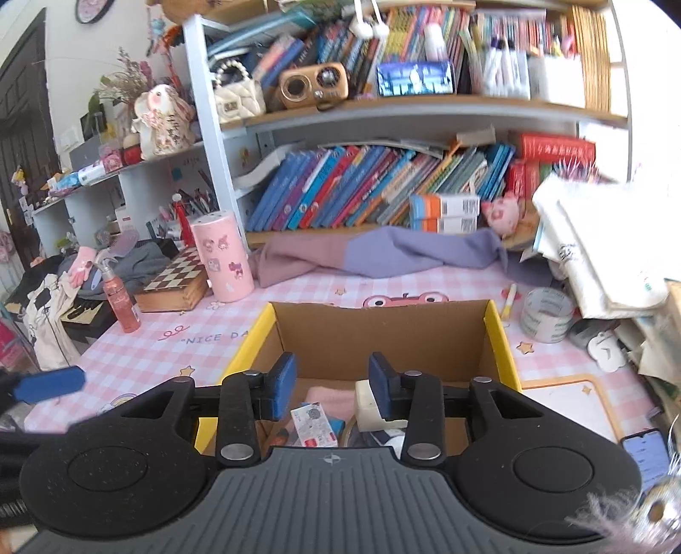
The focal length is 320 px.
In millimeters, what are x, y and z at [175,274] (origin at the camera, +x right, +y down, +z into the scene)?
(-335, -21, 634)

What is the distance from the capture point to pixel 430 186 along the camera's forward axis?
25.65 inches

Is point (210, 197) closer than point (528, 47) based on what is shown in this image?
No

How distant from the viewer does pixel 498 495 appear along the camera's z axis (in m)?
0.041

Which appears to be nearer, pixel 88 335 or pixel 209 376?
pixel 209 376

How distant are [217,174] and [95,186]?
0.819 meters

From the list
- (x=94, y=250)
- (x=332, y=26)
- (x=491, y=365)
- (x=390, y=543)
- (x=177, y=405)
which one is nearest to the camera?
(x=390, y=543)

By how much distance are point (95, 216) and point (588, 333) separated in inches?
61.57

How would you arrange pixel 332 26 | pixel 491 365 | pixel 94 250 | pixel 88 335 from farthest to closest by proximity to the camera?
pixel 94 250, pixel 88 335, pixel 332 26, pixel 491 365

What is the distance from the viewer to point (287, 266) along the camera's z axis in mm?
635

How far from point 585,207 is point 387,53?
0.489 metres

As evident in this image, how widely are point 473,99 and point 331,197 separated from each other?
15.10 inches

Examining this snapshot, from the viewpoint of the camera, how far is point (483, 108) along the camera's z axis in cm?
54.9

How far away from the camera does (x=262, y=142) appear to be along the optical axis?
2.839 feet

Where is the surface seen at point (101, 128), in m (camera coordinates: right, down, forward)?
(-0.921, -0.627, 0.918)

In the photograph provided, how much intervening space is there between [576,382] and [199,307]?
64.4 cm

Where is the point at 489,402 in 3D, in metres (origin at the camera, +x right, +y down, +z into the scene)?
(0.042, 0.031, 0.071)

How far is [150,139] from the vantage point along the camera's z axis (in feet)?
1.934

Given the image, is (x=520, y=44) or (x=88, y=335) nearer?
(x=520, y=44)

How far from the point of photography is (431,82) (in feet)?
1.611

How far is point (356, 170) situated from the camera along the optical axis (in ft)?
2.211

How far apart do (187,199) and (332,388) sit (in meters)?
0.798

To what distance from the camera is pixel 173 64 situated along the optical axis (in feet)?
2.274
